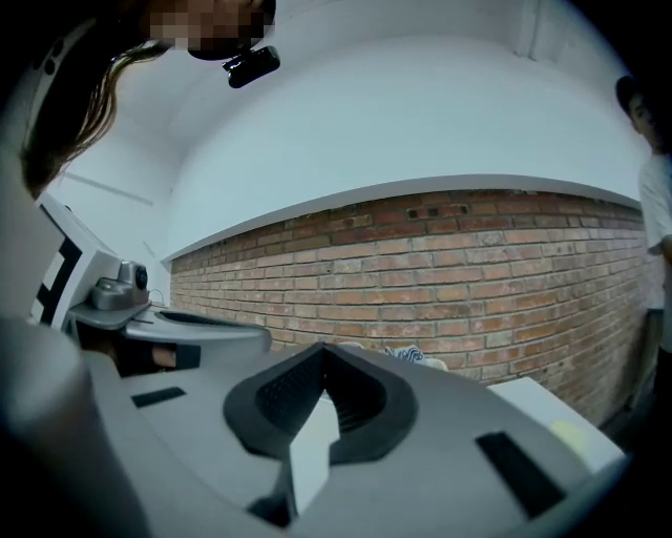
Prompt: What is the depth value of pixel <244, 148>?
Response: 675 mm.

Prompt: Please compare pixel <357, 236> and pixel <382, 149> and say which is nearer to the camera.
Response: Pixel <382, 149>.

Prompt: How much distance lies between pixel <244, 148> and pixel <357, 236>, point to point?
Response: 781 mm.

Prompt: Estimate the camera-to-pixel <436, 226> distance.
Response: 478 mm.

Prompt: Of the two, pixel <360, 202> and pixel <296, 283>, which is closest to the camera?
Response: Pixel <360, 202>.

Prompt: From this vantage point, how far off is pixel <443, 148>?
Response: 356 mm.

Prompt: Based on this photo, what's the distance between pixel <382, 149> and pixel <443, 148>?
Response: 194 mm.

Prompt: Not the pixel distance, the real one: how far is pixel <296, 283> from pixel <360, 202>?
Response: 414 mm.

